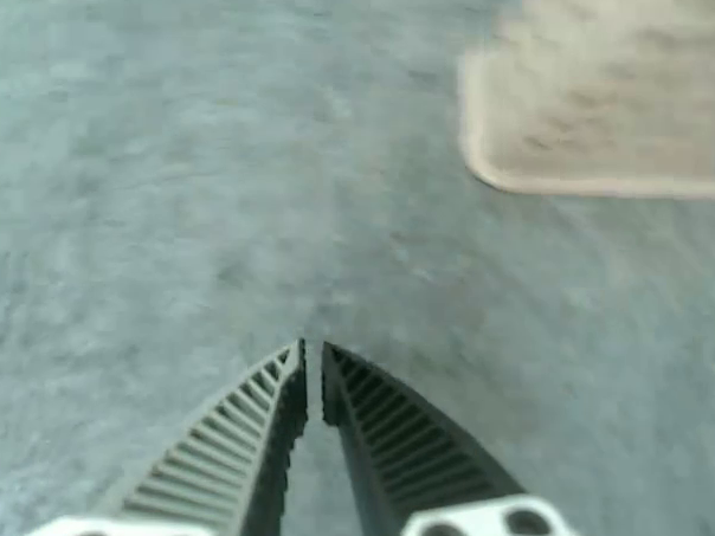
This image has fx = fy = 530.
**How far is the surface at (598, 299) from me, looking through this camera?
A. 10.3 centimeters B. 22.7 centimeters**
B. 22.7 centimeters

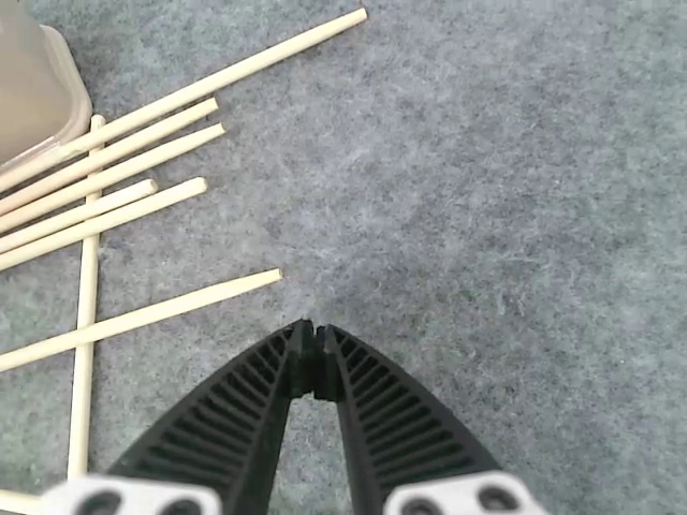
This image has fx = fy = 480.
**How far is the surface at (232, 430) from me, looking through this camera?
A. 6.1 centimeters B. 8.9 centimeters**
B. 8.9 centimeters

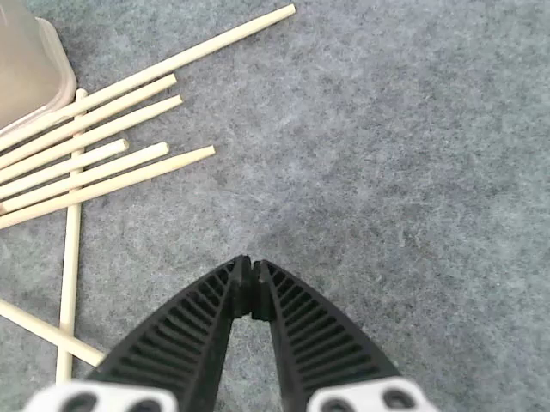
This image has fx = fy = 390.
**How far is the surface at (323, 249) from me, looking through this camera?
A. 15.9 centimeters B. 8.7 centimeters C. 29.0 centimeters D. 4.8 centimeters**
A. 15.9 centimeters

